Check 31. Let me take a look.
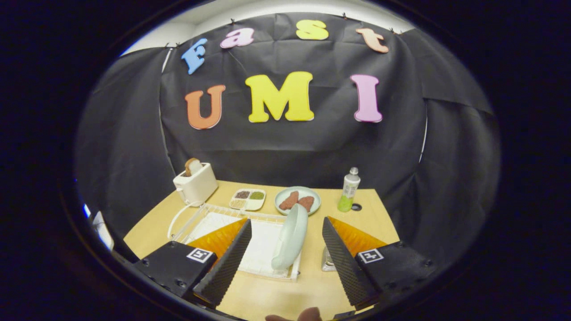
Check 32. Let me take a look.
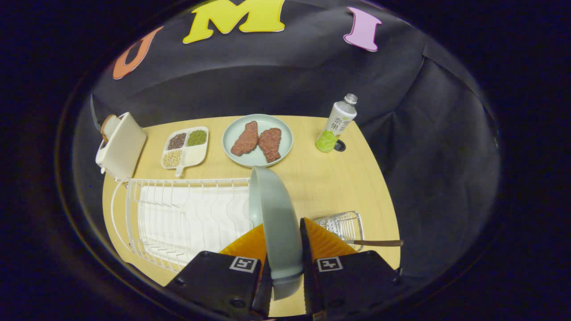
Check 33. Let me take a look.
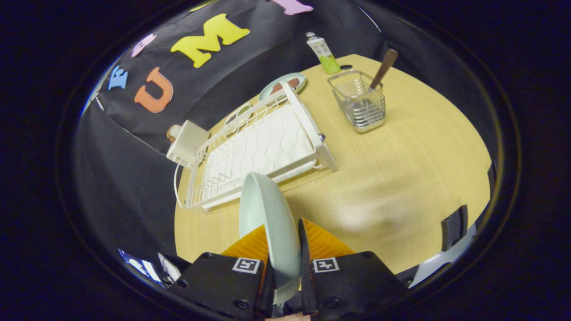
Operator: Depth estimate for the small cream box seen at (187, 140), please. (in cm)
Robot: 50.1 centimeters.
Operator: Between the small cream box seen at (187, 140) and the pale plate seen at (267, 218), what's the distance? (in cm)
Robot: 61.0 centimeters.
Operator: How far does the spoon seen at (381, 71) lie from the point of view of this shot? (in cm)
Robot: 14.9 centimeters.
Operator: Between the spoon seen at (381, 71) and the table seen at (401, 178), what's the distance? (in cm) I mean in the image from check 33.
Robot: 20.4 centimeters.
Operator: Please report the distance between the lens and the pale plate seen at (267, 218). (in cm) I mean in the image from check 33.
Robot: 9.6 centimeters.
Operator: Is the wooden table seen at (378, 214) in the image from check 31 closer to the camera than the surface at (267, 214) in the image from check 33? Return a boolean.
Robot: False
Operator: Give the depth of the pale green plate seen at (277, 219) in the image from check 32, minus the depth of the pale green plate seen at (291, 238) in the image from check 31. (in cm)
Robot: -14.3 centimeters.
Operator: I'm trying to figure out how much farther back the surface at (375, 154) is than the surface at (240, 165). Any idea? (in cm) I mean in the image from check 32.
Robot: 51.7 centimeters.
